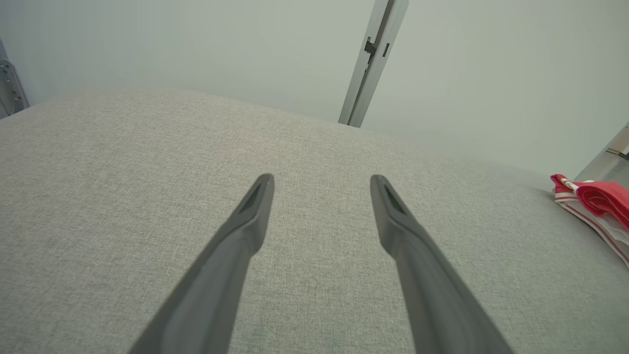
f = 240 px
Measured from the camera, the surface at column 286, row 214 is 23 centimeters away.
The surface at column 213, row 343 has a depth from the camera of 6 centimeters.
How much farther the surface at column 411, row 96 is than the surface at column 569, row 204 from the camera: 35 centimeters.
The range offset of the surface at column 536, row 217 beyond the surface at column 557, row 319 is 13 centimeters.
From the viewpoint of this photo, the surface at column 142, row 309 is 15 centimeters away.
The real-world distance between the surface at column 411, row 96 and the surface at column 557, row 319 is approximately 64 centimeters.
